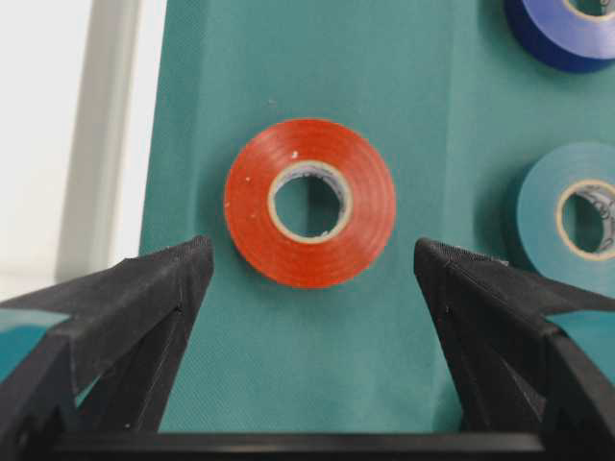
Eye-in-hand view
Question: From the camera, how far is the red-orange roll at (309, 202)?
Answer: The red-orange roll at (309, 202) is at a depth of 0.282 metres.

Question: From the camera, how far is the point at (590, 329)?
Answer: The point at (590, 329) is at a depth of 0.092 metres.

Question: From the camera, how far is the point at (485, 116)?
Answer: The point at (485, 116) is at a depth of 0.298 metres.

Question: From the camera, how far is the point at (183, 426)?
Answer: The point at (183, 426) is at a depth of 0.260 metres.

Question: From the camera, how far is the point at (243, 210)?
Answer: The point at (243, 210) is at a depth of 0.261 metres.

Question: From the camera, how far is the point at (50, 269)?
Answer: The point at (50, 269) is at a depth of 0.263 metres.

